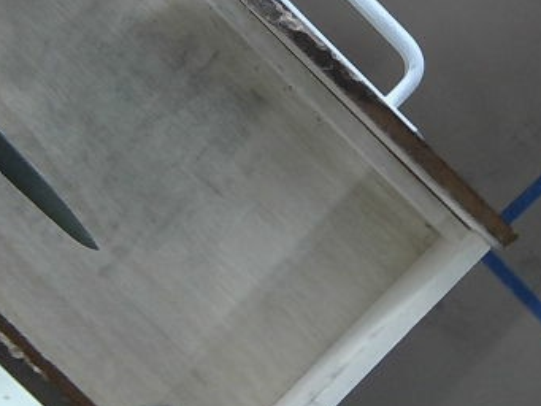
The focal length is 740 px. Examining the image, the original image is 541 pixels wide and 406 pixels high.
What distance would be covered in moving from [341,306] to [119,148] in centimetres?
13.8

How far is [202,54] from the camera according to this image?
0.375 m

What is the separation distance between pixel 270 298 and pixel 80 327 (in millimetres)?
97

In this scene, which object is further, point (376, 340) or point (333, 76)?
point (376, 340)

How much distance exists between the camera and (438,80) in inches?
18.55

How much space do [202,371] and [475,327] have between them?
0.660ft

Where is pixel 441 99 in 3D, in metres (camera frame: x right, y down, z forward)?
(0.112, -0.068, 0.473)

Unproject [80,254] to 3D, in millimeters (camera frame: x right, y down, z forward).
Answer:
(-95, 25, 384)

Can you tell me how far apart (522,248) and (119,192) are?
265mm

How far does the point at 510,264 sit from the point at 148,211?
0.806 ft

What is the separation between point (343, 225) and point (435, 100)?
14.3 cm

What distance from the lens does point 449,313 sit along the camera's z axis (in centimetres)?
49.3

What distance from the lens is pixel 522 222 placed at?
47.8 cm

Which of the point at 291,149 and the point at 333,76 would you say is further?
the point at 291,149

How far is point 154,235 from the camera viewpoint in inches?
15.06

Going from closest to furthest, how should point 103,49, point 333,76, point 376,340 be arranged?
point 333,76 < point 376,340 < point 103,49

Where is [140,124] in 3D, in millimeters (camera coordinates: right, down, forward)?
(-65, -40, 379)

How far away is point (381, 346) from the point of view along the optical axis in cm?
33.4

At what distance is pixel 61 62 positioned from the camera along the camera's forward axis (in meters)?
0.377

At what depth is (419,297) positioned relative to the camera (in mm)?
332

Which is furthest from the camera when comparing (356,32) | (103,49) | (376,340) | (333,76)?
(356,32)

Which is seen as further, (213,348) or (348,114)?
(213,348)

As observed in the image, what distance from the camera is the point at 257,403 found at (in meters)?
0.387
